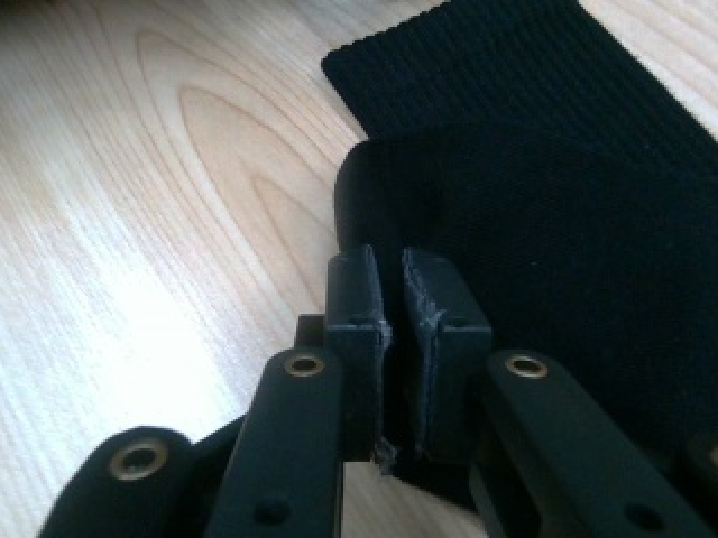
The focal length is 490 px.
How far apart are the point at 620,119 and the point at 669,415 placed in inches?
3.02

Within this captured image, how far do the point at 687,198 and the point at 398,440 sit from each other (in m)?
0.09

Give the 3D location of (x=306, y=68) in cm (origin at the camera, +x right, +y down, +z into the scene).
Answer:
(-1.6, -5.9, 14.2)

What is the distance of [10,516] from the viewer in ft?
0.33

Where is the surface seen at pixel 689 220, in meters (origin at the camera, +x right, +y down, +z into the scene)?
(0.077, -0.011, 0.117)

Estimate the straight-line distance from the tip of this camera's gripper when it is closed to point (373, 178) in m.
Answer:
0.03

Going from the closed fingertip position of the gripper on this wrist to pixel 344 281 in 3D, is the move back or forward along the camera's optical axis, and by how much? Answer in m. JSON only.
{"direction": "back", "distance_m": 0.025}

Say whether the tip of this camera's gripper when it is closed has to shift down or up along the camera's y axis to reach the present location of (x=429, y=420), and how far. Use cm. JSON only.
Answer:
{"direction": "down", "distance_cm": 1.8}

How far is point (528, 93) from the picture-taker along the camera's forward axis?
131 millimetres

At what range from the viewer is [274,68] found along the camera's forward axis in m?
0.14

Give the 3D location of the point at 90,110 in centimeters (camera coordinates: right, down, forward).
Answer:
(-7.9, -4.6, 13.9)

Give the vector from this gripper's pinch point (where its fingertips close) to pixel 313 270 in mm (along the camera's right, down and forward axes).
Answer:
(-15, -6, 7)

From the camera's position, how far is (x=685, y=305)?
0.11 m

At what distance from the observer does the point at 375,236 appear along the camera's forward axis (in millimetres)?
101

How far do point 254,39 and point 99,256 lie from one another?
0.261ft

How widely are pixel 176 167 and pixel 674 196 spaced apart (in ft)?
0.41

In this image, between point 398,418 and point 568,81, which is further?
point 568,81

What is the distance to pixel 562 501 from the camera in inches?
1.97

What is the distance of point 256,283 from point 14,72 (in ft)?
0.35

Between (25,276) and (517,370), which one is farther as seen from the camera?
(25,276)

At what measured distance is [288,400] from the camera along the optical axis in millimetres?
64

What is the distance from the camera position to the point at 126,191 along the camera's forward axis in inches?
5.07

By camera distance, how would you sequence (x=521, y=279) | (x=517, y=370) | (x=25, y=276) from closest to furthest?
(x=517, y=370), (x=521, y=279), (x=25, y=276)

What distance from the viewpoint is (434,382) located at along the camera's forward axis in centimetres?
7.7

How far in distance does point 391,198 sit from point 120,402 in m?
0.08

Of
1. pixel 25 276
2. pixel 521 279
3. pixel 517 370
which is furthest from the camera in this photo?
pixel 25 276

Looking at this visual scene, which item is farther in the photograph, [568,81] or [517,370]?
[568,81]
